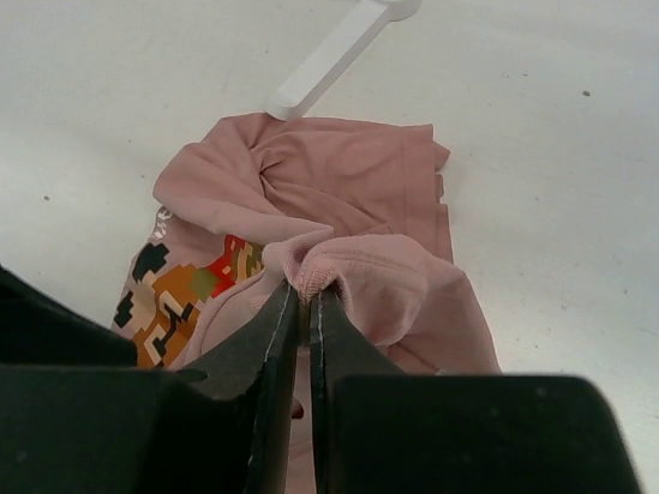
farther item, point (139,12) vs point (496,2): Point (139,12).
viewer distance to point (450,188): 16 inches.
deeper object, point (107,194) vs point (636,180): Point (107,194).
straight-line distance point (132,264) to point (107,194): 4 inches.
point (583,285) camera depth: 14 inches.
